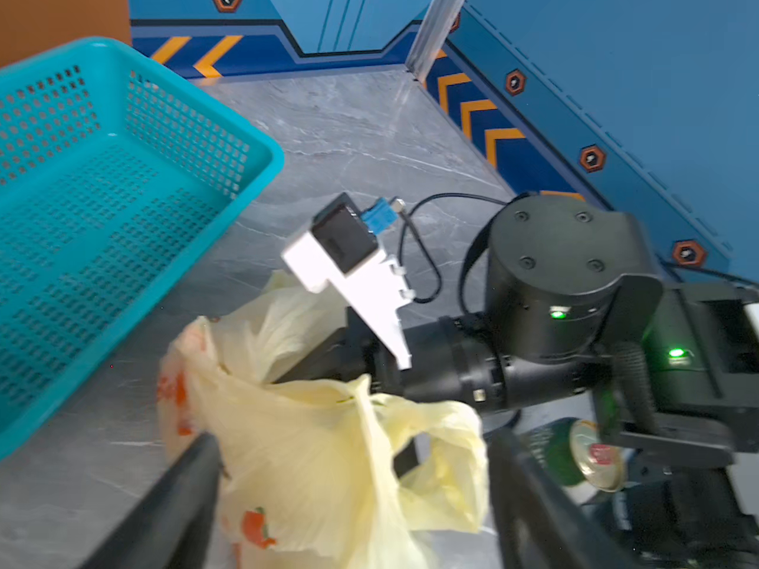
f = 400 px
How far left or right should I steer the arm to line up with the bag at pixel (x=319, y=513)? About 1.8 cm to the left.
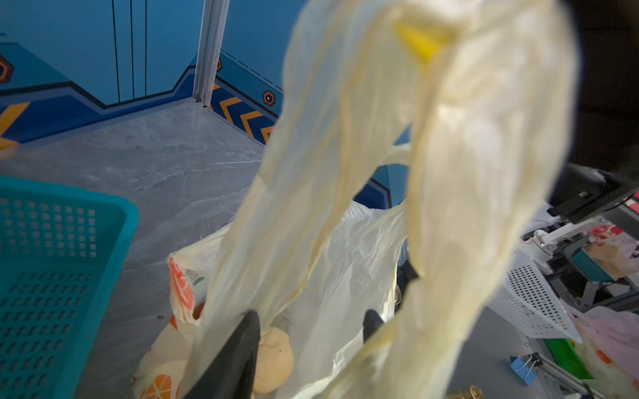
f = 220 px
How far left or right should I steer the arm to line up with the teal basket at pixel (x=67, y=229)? About 31.1 cm to the left.
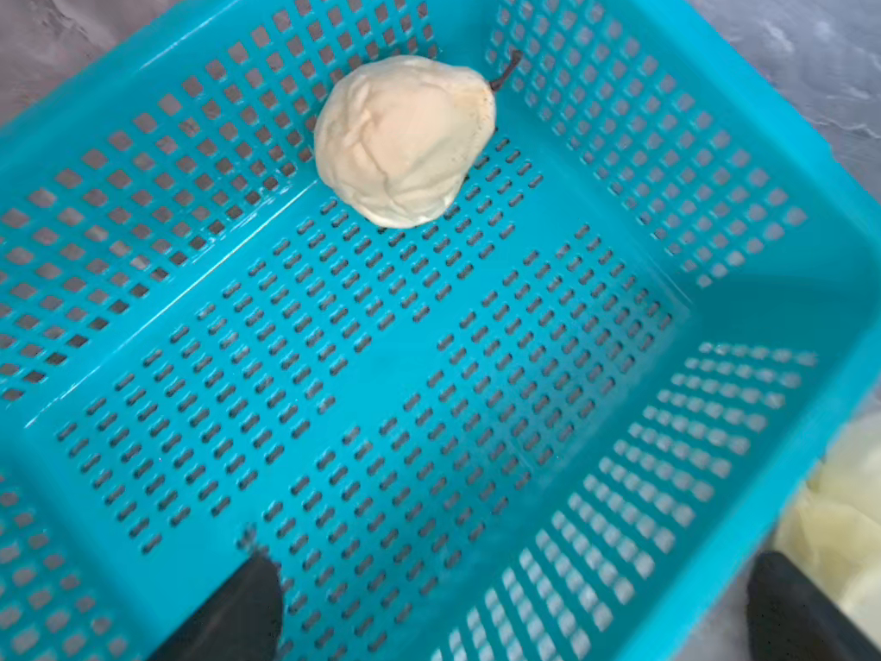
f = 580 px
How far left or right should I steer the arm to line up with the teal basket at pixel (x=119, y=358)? About 18.9 cm to the left.
